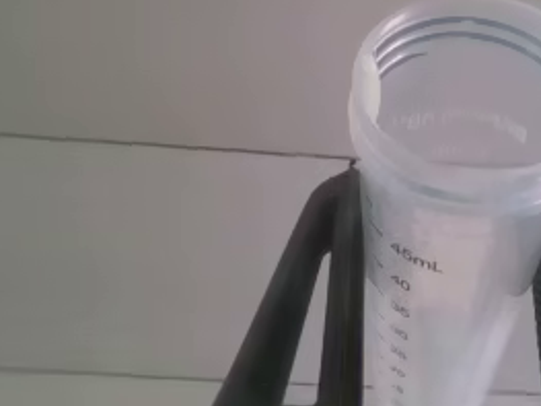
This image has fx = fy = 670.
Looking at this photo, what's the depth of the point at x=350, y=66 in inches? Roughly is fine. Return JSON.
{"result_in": 45}
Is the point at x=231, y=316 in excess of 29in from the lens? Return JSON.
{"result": true}
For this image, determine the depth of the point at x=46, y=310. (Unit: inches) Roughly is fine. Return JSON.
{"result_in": 45}
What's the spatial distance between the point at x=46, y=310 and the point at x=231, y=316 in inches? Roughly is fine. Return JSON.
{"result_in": 11}
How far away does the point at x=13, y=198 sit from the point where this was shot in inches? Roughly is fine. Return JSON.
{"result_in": 47}
